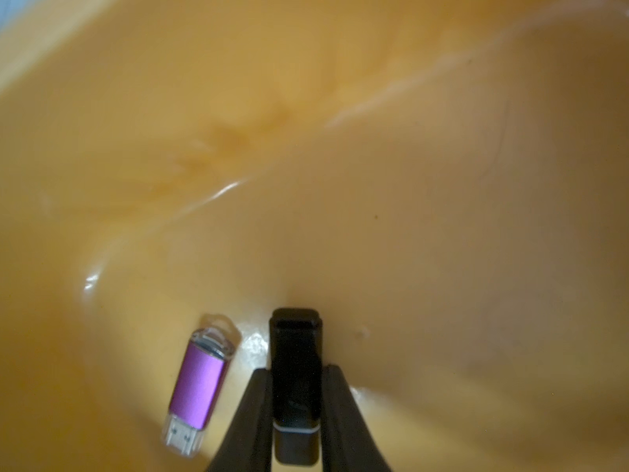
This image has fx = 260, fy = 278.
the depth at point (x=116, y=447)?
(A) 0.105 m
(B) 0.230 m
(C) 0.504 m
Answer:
A
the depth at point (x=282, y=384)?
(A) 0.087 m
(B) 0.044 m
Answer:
A
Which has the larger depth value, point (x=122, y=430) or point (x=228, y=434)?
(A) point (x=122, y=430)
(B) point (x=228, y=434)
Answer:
A
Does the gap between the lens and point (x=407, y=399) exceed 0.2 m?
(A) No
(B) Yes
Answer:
A
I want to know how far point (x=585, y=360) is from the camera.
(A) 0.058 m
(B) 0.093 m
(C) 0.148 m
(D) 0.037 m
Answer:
B
